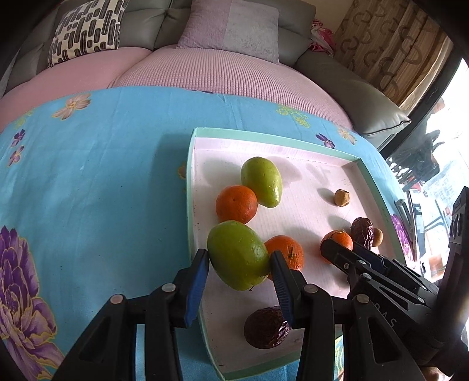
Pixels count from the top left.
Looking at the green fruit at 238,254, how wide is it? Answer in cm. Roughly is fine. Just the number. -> 4
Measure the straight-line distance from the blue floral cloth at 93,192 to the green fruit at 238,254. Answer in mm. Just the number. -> 155
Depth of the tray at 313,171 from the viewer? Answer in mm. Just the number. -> 244
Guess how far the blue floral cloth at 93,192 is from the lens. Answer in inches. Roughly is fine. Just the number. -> 5
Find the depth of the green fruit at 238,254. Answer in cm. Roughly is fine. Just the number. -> 10
